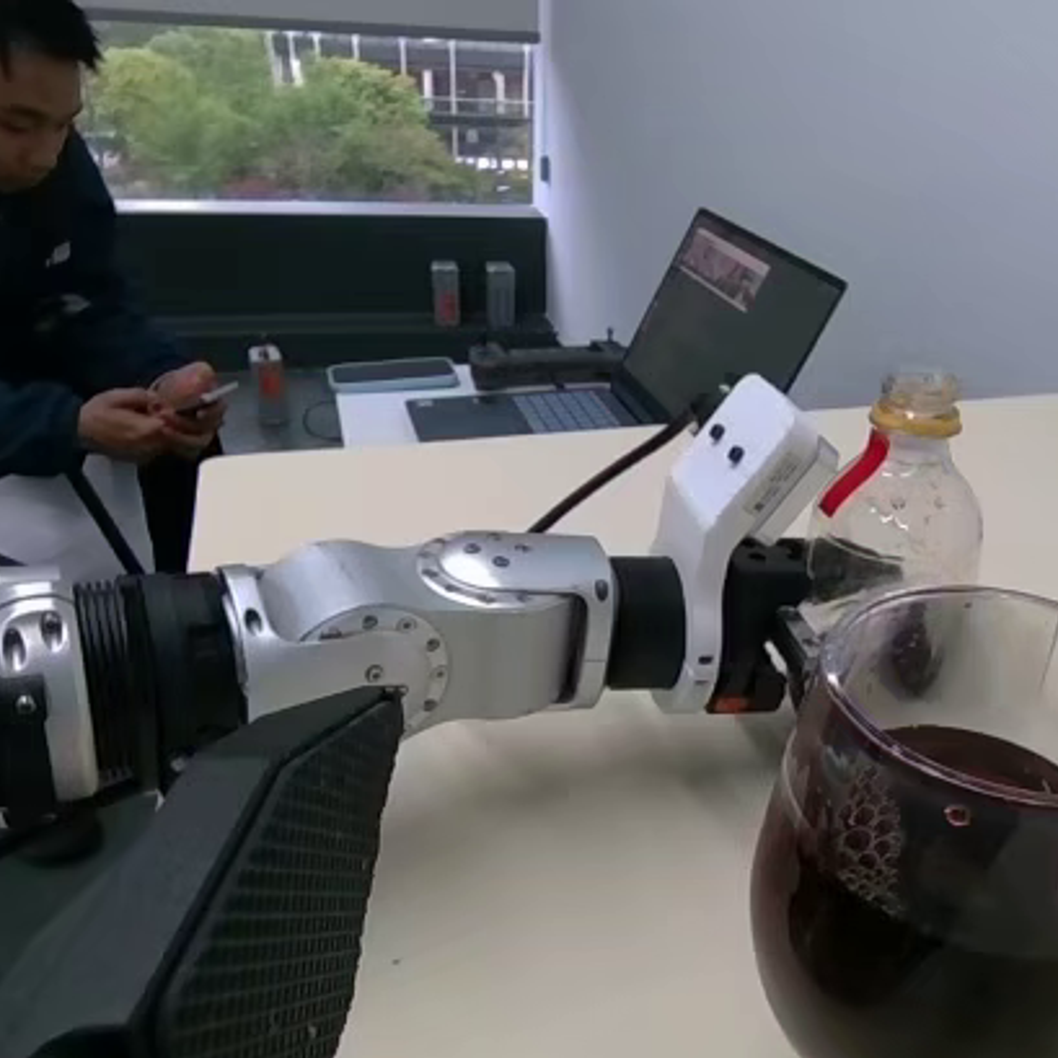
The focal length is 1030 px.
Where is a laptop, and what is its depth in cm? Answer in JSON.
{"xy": [741, 309], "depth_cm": 104.6}
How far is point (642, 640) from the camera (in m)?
0.36
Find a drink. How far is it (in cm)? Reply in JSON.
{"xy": [953, 950], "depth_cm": 15.4}
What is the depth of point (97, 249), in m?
1.04
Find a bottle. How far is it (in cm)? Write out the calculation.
Position in the image: (896, 523)
Edge pixels: (824, 496), (979, 509)
Span in the image = sqrt((979 - 824)**2 + (509 - 496)**2) = 156 px
Physical span ~ 5.7 cm
Distance from the camera = focal length * physical span / span in the image = 1030 * 5.7 / 156 = 37.6 cm
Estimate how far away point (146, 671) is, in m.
0.28
